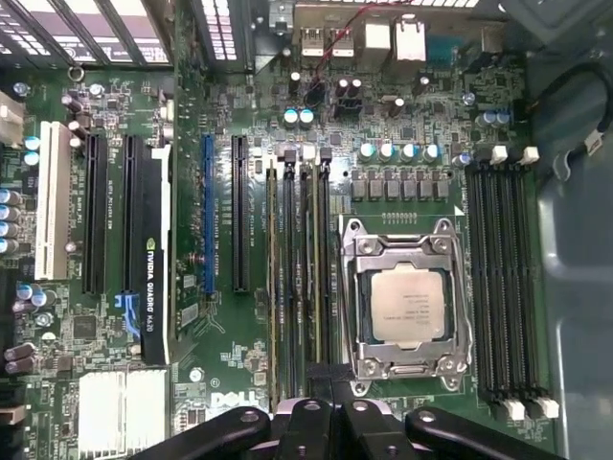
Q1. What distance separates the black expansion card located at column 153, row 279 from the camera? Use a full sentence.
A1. From the viewpoint of this photo, the black expansion card located at column 153, row 279 is 14.8 centimetres away.

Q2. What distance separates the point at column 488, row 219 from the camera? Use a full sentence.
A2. From the viewpoint of this photo, the point at column 488, row 219 is 23.2 centimetres away.

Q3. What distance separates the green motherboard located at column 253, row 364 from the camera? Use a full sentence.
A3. From the viewpoint of this photo, the green motherboard located at column 253, row 364 is 21.6 centimetres away.

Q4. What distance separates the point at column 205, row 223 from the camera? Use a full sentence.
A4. From the viewpoint of this photo, the point at column 205, row 223 is 20.9 centimetres away.

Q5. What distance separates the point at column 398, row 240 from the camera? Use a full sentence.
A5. From the viewpoint of this photo, the point at column 398, row 240 is 22.5 centimetres away.

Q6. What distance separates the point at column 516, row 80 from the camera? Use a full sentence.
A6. From the viewpoint of this photo, the point at column 516, row 80 is 24.8 centimetres away.

